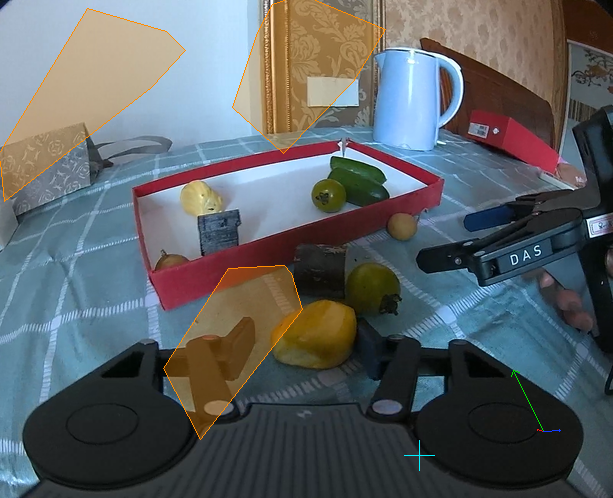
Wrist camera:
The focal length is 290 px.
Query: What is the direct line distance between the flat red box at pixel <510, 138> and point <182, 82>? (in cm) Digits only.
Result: 89.8
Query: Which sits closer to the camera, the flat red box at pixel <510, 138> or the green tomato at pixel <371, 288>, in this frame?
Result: green tomato
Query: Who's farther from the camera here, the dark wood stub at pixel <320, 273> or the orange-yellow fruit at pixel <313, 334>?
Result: dark wood stub
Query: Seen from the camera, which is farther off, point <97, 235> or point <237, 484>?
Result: point <97, 235>
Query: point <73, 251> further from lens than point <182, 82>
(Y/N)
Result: N
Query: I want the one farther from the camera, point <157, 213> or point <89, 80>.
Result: point <89, 80>
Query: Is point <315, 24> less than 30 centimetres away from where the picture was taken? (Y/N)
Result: N
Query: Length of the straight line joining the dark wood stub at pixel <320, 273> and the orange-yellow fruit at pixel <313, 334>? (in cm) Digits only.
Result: 5.1
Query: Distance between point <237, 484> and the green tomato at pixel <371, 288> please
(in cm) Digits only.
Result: 13.9
